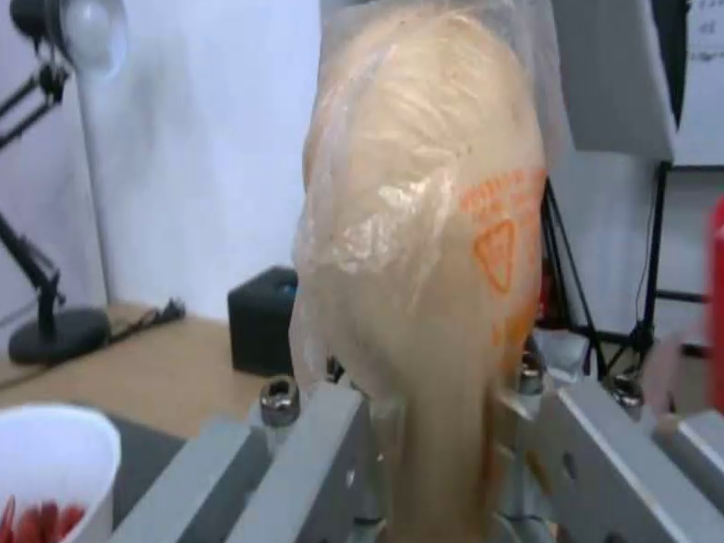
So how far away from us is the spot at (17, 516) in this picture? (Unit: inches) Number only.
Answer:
16.8
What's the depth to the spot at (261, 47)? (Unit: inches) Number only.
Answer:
28.3
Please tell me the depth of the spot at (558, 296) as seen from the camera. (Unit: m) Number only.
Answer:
2.560
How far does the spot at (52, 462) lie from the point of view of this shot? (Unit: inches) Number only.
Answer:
16.9
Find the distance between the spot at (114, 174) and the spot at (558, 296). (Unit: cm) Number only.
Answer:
234.5
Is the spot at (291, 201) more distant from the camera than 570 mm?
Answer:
Yes.
